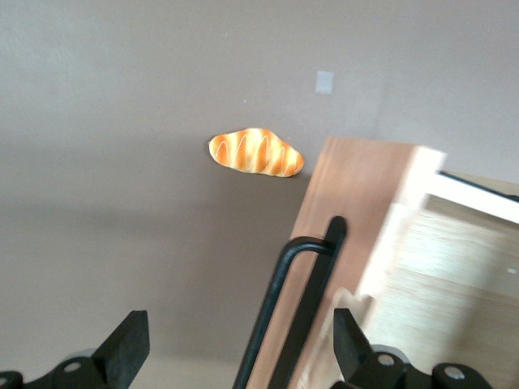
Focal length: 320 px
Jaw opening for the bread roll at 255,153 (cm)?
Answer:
6 centimetres
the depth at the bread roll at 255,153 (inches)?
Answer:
17 inches
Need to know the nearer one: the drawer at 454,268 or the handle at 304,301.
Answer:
the handle
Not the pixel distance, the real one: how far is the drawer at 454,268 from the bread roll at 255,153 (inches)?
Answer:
10 inches
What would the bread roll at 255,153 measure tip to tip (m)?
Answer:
0.13 metres
